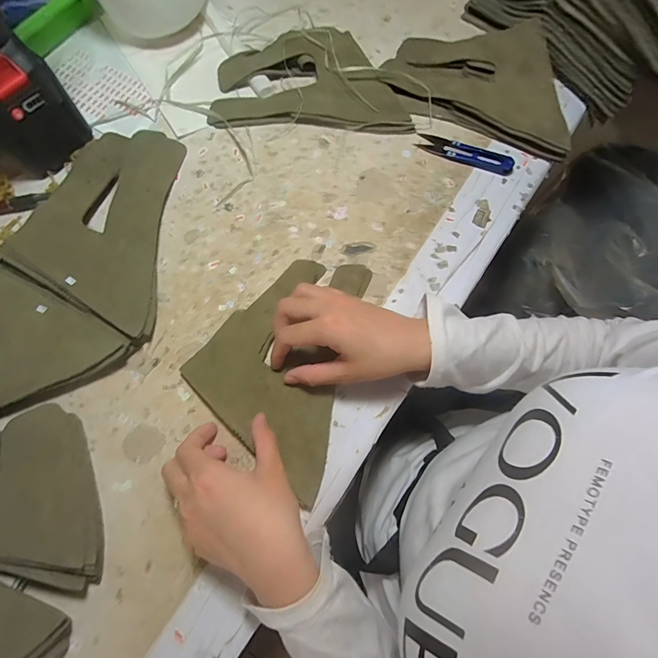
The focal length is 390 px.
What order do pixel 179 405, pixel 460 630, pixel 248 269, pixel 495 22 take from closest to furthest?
pixel 460 630, pixel 179 405, pixel 248 269, pixel 495 22

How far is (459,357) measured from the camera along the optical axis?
1.005ft

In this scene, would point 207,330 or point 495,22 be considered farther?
point 495,22

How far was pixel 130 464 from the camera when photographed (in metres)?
0.32

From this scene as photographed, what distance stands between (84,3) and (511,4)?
0.48 metres

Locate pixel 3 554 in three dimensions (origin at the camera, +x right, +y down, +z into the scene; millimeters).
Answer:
(-229, 158, 271)

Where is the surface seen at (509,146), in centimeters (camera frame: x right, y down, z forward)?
(19.4, -19.6, 41.5)

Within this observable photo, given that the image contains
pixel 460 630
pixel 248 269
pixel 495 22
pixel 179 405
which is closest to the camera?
pixel 460 630

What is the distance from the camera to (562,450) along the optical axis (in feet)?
0.69

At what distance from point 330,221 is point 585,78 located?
0.32 meters

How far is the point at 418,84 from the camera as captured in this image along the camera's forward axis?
425 mm

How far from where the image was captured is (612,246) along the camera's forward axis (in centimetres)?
52.0

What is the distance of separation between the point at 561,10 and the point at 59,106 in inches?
20.15

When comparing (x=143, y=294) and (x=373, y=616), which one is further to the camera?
(x=143, y=294)

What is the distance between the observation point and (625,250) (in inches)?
20.28

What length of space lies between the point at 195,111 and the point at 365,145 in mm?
191

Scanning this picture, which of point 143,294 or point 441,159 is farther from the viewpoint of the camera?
point 441,159

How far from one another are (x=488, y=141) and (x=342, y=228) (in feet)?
0.63

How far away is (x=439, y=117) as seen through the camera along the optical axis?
42.8 centimetres

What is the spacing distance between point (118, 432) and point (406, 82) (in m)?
0.46

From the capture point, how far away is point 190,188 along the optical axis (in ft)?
1.32

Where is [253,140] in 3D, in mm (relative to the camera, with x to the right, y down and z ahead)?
(-82, -203, 417)

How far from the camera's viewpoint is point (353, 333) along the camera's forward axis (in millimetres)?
292
